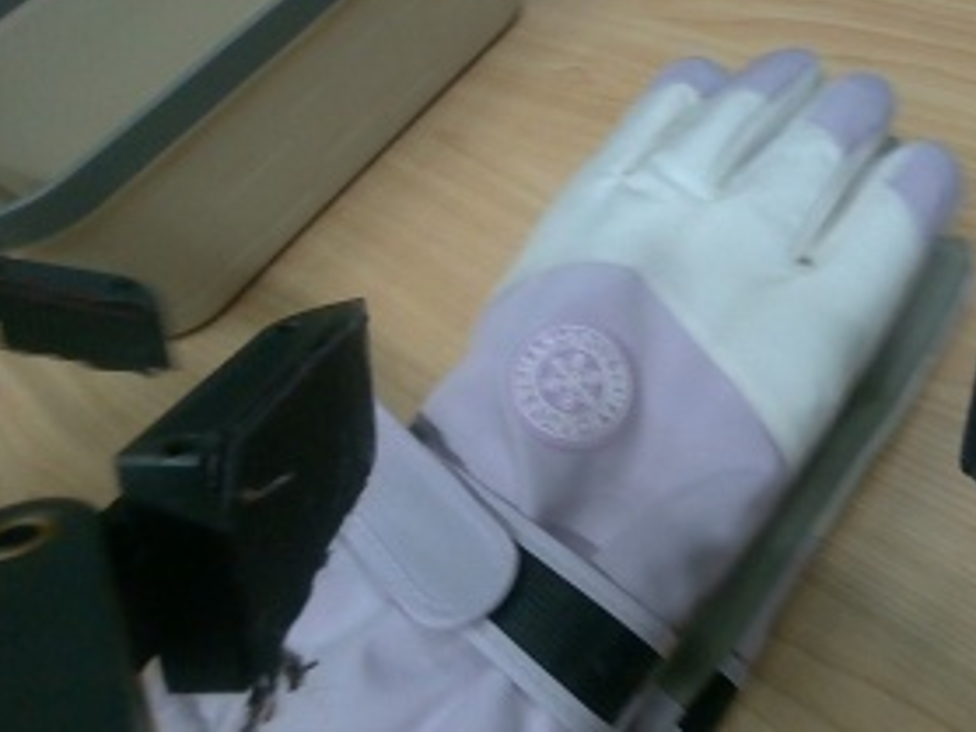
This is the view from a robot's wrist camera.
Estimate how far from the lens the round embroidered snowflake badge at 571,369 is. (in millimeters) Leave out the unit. 176
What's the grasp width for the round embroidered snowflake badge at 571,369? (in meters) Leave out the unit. 0.028
